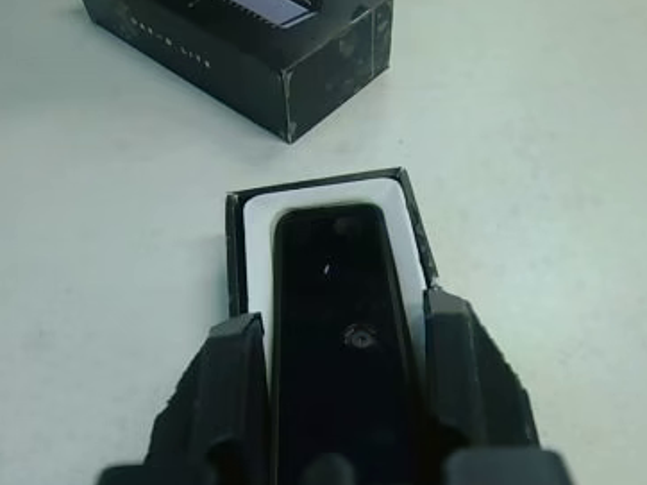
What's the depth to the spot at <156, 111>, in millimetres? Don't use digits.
One hundred ninety-five millimetres

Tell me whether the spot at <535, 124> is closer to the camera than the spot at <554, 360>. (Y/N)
N

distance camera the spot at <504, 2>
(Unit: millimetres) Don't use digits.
Two hundred nineteen millimetres

